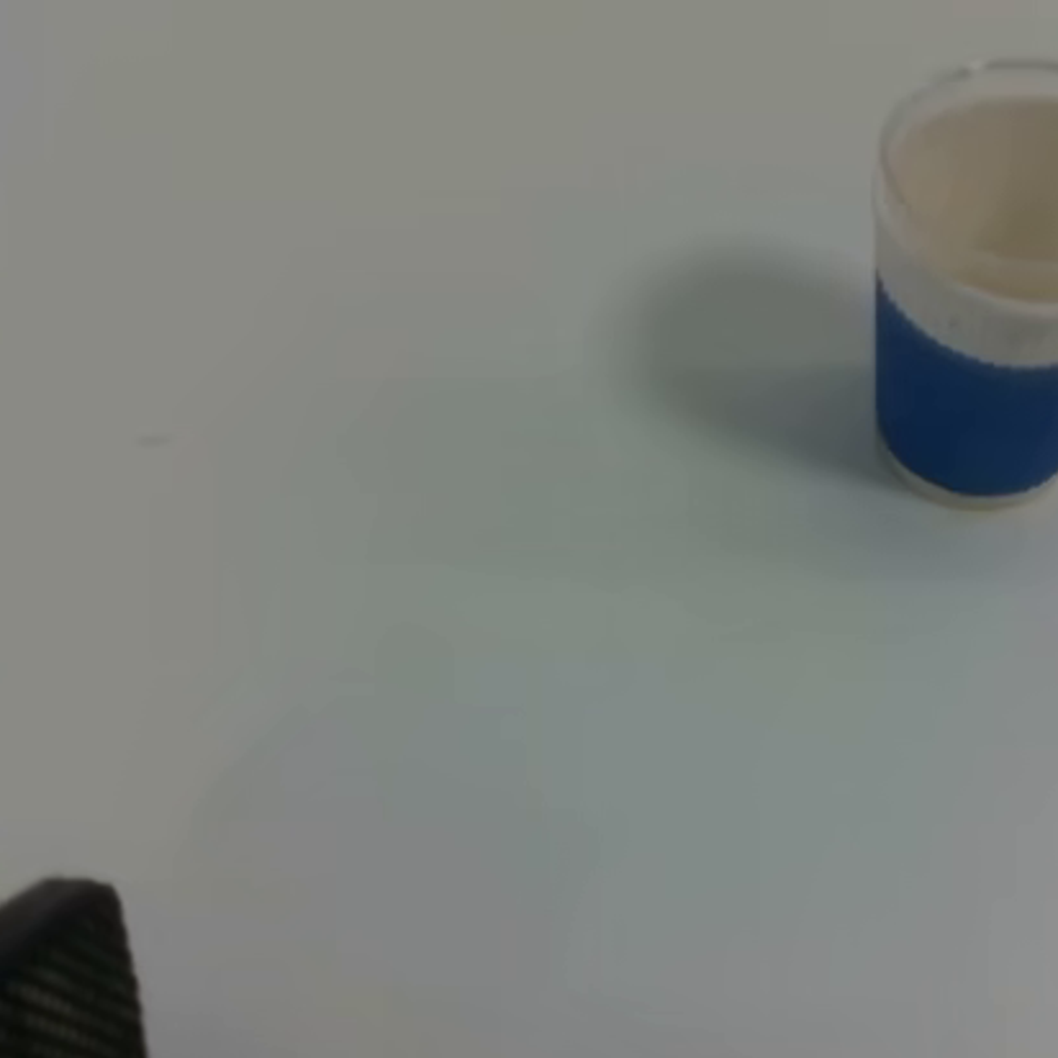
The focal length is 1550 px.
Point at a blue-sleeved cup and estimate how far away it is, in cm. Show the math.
Pixel: (1038, 181)
Endpoints: (1034, 62), (1034, 494)
Span in pixels = 494 − 62 = 432 px
Physical span ≈ 10.7 cm
Depth = focal length × physical span / span in pixels = 1550 × 10.7 / 432 = 38.4 cm
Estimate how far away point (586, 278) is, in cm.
45.9
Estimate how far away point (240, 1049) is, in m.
0.339
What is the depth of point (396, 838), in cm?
36.5
